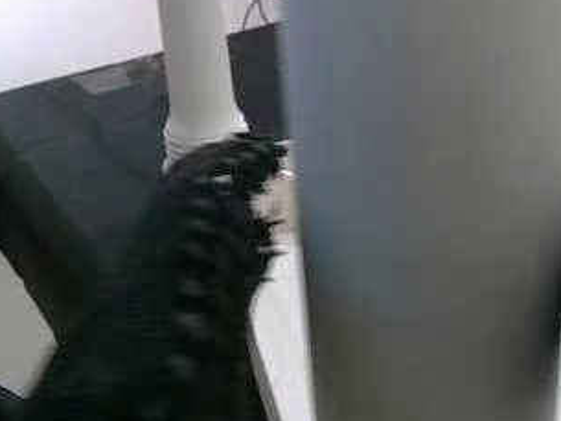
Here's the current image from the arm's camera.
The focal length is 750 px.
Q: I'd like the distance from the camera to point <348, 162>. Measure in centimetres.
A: 7.6
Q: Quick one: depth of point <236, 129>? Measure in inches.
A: 17.7
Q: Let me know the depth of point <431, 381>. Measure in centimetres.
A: 8.3
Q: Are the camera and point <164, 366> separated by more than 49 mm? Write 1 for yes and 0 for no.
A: 1
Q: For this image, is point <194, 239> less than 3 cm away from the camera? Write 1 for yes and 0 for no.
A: 0
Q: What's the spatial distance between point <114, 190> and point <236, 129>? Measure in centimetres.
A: 10.5
